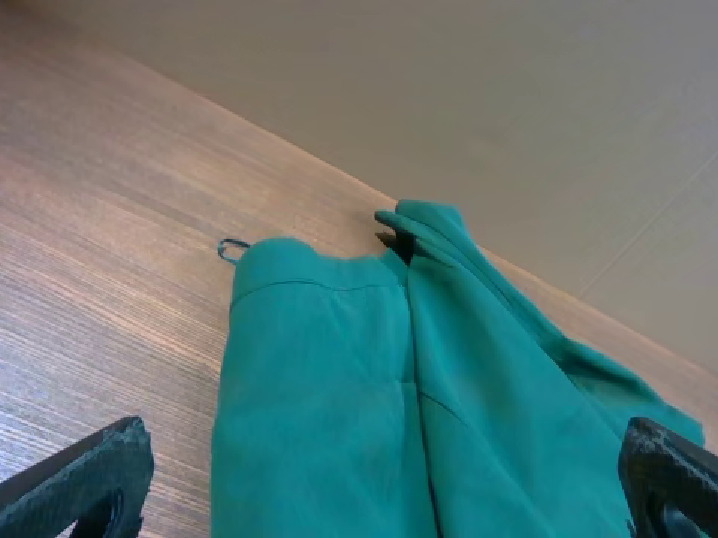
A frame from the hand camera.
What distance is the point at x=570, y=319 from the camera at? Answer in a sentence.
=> It's roughly 0.580 m from the lens.
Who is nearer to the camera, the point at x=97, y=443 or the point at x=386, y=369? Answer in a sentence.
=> That's the point at x=97, y=443.
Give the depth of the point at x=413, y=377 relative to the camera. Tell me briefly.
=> Roughly 0.336 m from the viewpoint.
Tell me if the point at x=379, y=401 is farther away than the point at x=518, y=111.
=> no
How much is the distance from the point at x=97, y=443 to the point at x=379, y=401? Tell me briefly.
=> About 0.224 m apart.
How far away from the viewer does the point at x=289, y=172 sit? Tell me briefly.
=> About 0.553 m from the camera.
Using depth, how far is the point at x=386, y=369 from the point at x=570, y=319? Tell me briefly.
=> Around 0.356 m, point to point.
